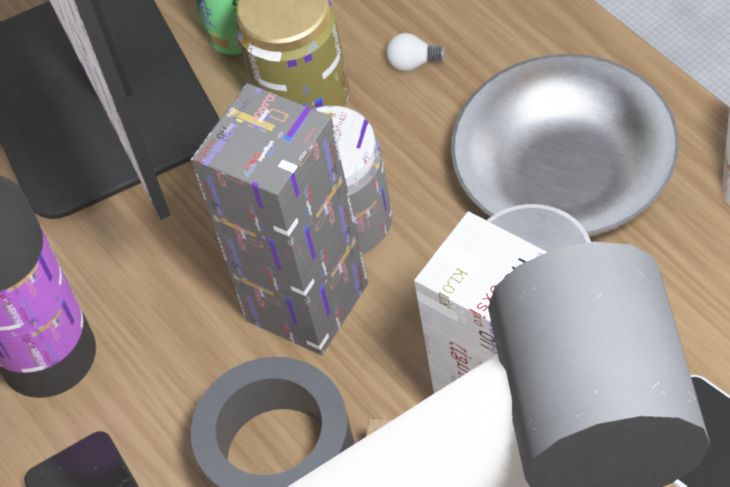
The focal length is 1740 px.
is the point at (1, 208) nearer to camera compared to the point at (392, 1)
yep
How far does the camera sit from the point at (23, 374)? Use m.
It's roughly 1.28 metres from the lens.
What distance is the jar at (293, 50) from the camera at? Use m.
I'd say 1.34 metres.
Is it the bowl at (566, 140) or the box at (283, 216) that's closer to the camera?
The box sits closer.
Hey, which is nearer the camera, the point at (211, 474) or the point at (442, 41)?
Going with the point at (211, 474).
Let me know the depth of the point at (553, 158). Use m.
1.37 metres, roughly.
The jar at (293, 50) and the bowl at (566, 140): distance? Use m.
About 0.23 metres, straight-line.
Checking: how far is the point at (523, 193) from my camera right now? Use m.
1.36 metres from the camera.
